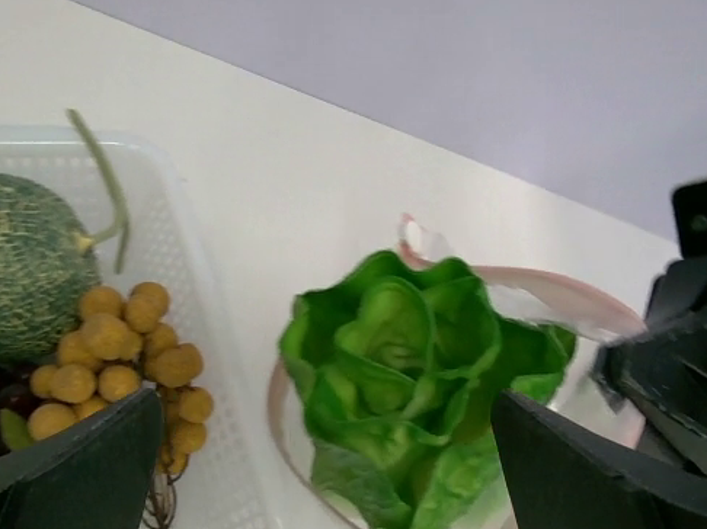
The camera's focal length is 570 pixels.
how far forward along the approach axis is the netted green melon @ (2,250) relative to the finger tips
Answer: 158 mm
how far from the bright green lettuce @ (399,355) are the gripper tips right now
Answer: 76 mm
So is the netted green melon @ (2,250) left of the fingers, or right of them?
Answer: left
